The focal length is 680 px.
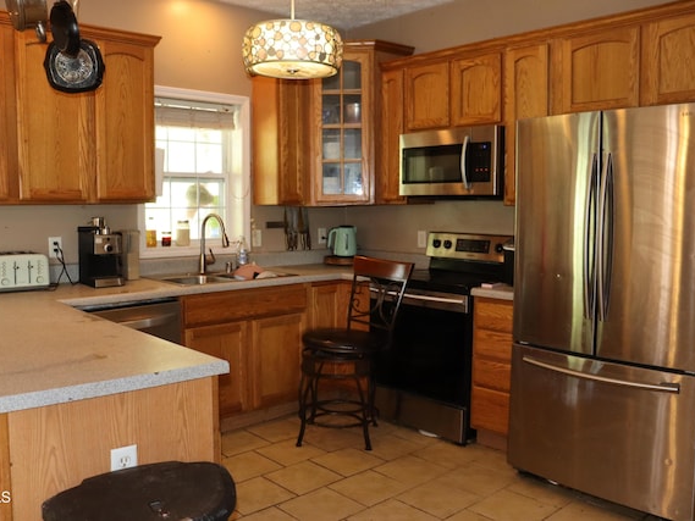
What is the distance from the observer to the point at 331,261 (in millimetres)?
4827

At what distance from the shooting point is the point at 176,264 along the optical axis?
167 inches

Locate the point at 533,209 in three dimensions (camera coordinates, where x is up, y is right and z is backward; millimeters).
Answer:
(238, 860, -3158)

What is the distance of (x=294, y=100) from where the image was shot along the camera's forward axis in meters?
4.44

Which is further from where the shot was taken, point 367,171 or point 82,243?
point 367,171

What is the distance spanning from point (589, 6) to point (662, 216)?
5.25ft

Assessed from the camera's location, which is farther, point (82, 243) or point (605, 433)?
point (82, 243)

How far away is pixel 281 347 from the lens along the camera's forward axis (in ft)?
13.4

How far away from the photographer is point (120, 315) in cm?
329

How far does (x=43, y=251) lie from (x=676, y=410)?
321cm

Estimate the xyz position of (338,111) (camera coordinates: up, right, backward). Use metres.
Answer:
(0.98, -0.06, -4.44)

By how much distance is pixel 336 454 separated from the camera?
3.56 m

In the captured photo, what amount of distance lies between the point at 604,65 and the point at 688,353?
1.45m

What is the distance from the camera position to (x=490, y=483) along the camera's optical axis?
322 cm

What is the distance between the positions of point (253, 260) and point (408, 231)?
109 cm

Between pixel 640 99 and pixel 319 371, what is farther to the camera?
pixel 319 371

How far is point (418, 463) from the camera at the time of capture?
347 cm

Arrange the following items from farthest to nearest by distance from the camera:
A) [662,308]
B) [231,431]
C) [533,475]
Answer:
1. [231,431]
2. [533,475]
3. [662,308]

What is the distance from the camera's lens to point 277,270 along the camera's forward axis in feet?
14.8

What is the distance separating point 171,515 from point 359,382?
99.6 inches

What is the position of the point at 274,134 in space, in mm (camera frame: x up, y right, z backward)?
(817, -476, -4399)

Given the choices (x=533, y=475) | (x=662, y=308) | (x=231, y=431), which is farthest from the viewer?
(x=231, y=431)

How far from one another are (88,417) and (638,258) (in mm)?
2180
